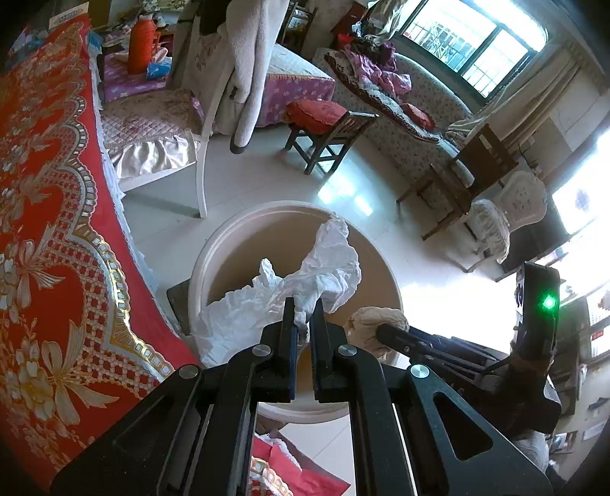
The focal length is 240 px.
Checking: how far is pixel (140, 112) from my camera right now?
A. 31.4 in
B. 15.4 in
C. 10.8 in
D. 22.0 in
D
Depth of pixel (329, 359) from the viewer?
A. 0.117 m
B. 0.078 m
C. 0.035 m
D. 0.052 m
B
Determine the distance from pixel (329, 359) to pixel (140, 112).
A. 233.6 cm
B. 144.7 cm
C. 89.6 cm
C
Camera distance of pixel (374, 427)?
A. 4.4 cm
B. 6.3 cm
A
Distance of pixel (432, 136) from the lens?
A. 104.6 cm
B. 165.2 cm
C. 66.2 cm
B
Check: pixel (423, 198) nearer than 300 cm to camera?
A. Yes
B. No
A
